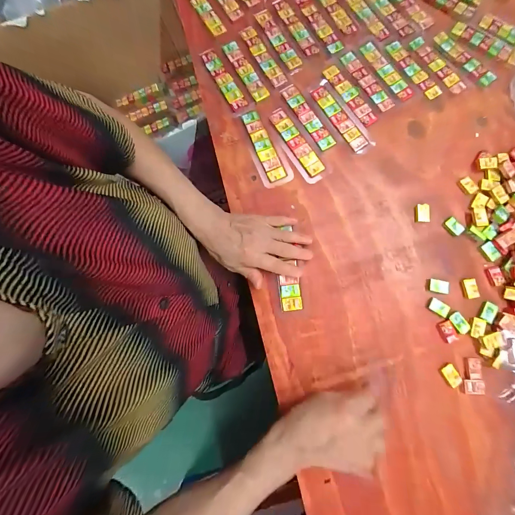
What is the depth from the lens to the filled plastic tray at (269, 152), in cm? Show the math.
Edges: (245, 112), (283, 183)
Physical size across the line of sight ≈ 12.2 cm
Size in pixels = sqrt((283 - 245)^2 + (183 - 112)^2) = 81 px
Focal length ≈ 280 px
Depth = focal length * physical size / size in pixels = 280 * 12.2 / 81 = 42.2 cm
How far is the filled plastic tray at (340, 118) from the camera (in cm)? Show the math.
Edges: (314, 88), (366, 149)
Physical size across the line of sight ≈ 12.3 cm
Size in pixels = sqrt((366 - 314)^2 + (149 - 88)^2) = 80 px
Depth = focal length * physical size / size in pixels = 280 * 12.3 / 80 = 43.0 cm
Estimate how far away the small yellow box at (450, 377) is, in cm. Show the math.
Edges: (444, 365), (458, 387)
Physical size across the line of sight ≈ 3.3 cm
Size in pixels = sqrt((458 - 444)^2 + (387 - 365)^2) = 26 px
Depth = focal length * physical size / size in pixels = 280 * 3.3 / 26 = 35.5 cm
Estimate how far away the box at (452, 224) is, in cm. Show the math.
Edges: (445, 220), (461, 234)
Physical size across the line of sight ≈ 3.1 cm
Size in pixels = sqrt((461 - 445)^2 + (234 - 220)^2) = 21 px
Depth = focal length * physical size / size in pixels = 280 * 3.1 / 21 = 41.3 cm
